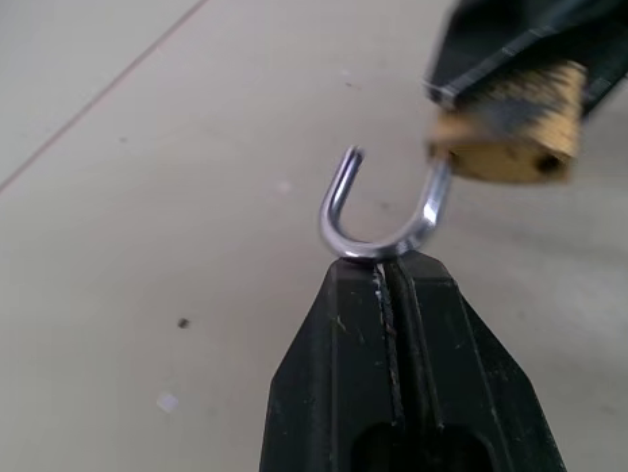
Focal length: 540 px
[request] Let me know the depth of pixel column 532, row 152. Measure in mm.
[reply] Somewhere near 86 mm.
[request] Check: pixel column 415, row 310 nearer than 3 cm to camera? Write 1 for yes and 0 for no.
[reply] 0
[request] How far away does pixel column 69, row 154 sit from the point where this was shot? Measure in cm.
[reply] The camera is 21.6 cm from pixel column 69, row 154.
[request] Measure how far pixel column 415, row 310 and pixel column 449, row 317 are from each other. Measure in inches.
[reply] Around 0.2 in.
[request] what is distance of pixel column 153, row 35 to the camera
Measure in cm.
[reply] About 27.9 cm from the camera.
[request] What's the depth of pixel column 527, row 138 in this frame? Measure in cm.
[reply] Approximately 8.4 cm.
